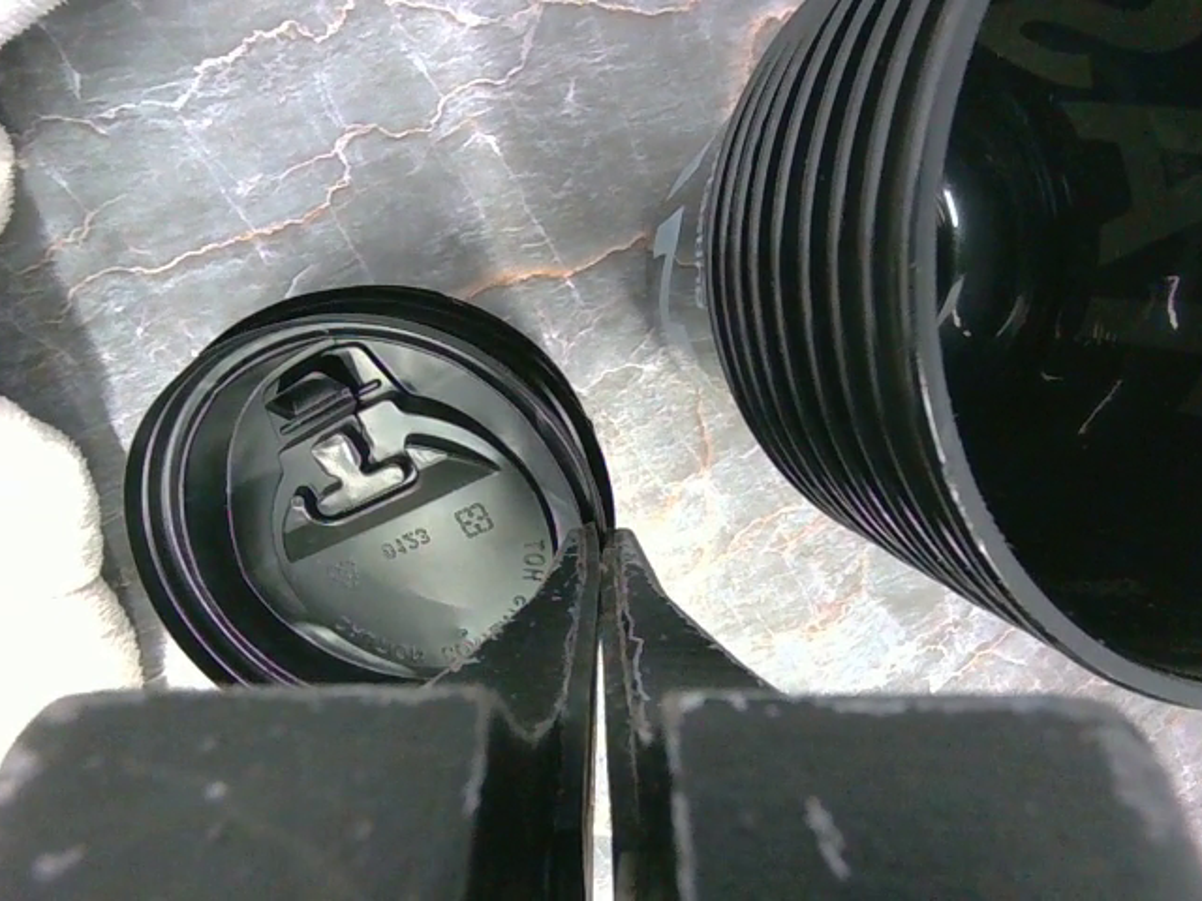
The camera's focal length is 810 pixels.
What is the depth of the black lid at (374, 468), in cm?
16.4
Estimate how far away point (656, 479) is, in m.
0.208
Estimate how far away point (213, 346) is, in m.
0.156
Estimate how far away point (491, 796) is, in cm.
3.6
